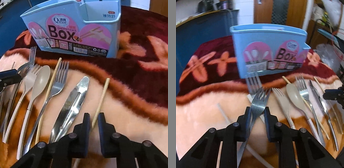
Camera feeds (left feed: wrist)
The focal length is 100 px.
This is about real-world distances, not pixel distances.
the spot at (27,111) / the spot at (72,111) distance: 7.4cm
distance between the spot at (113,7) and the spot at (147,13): 25.1cm
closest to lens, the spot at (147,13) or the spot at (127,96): the spot at (127,96)
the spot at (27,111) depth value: 13.8cm
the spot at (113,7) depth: 13.3cm
